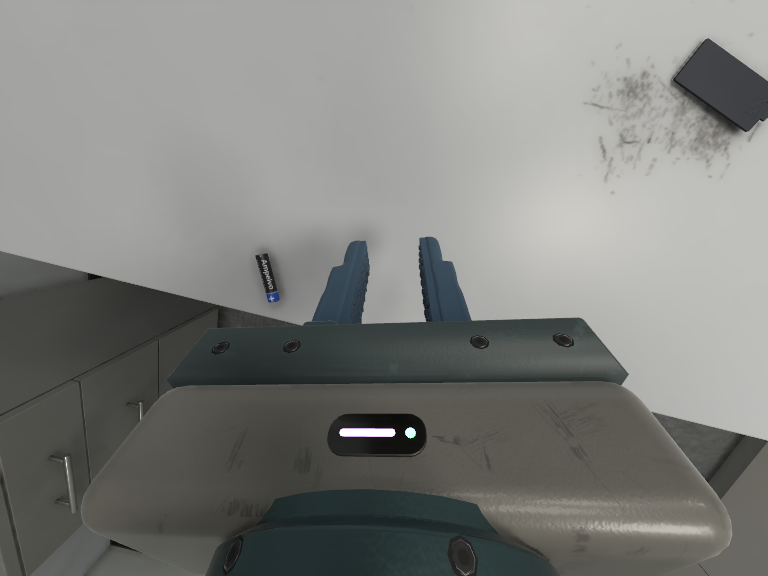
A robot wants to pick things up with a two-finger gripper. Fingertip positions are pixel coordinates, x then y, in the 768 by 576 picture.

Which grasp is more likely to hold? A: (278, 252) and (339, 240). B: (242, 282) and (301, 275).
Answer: B

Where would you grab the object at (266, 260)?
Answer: [[254, 278], [287, 274]]

